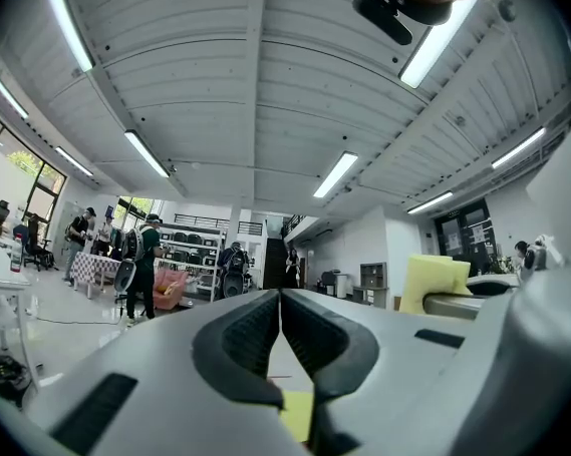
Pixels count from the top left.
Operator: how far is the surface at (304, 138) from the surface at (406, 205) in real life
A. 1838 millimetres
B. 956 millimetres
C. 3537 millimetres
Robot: C
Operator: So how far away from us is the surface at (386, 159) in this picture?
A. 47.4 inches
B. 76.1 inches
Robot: B
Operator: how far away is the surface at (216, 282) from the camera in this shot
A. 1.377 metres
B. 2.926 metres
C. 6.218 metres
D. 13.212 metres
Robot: B
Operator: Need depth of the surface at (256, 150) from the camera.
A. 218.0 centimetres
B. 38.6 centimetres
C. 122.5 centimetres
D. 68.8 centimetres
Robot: A
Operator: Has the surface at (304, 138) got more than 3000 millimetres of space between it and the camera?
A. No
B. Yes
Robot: A
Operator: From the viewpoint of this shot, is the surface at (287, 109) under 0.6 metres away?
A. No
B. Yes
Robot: A
